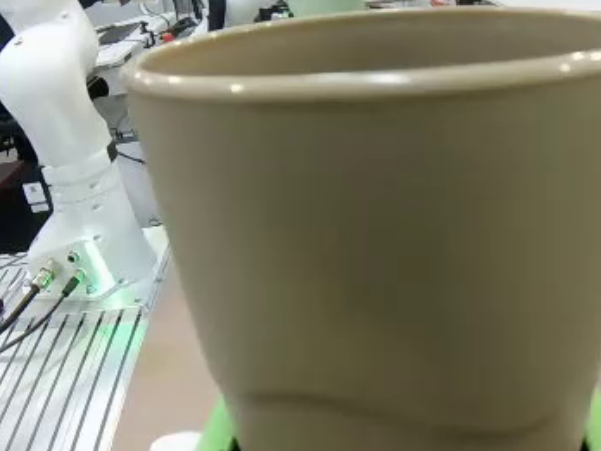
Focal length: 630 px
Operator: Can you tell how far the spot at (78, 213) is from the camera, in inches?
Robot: 33.9 in
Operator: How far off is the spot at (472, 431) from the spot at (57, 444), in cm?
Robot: 68.1 cm
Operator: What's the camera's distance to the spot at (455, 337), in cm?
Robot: 6.8 cm
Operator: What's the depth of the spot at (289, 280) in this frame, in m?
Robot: 0.069 m
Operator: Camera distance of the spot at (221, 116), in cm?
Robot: 6.2 cm
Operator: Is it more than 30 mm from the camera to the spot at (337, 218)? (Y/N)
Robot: Y
